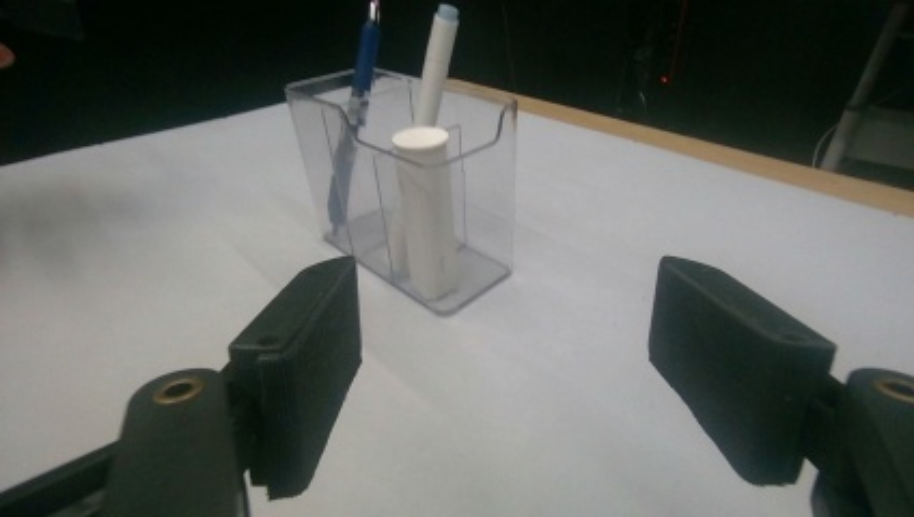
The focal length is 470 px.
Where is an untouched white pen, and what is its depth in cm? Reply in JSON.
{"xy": [438, 50], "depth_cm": 24.4}
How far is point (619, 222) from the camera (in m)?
0.32
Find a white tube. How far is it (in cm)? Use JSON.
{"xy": [421, 143], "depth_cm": 21.3}
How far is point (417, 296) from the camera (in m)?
0.26
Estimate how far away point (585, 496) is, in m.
0.17
